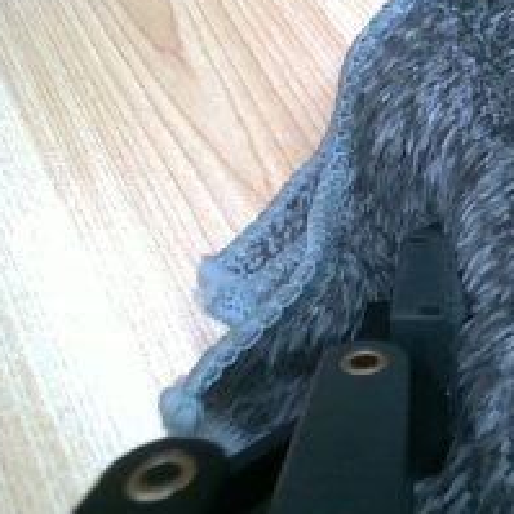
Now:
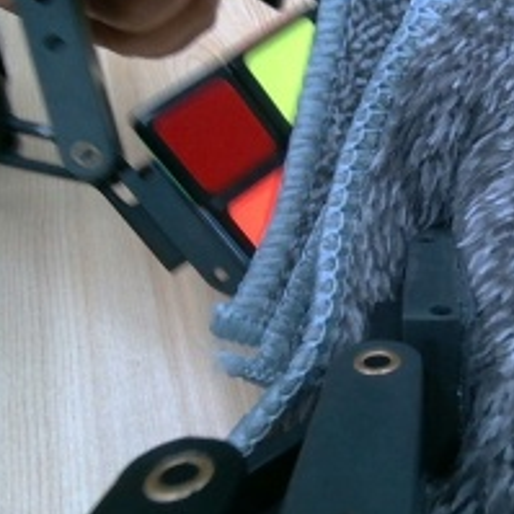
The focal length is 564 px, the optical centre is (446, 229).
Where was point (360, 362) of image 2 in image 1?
on the gripper
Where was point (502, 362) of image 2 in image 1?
moved
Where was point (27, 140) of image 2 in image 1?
out of view
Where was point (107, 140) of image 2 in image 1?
out of view
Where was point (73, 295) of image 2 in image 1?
out of view
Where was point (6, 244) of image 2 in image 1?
out of view
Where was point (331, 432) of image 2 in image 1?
on the gripper
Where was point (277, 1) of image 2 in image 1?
out of view
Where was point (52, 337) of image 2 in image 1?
out of view
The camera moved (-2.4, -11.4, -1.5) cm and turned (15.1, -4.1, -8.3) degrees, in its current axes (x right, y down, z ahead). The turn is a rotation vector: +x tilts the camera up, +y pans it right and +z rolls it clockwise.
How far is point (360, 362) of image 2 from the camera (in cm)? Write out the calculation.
Same point in image 1: it moves with the camera, so can't triangulate
Depth ≈ 6.8 cm
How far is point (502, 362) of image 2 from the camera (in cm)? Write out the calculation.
Same point in image 1: it moved, so can't triangulate
Depth ≈ 8.2 cm
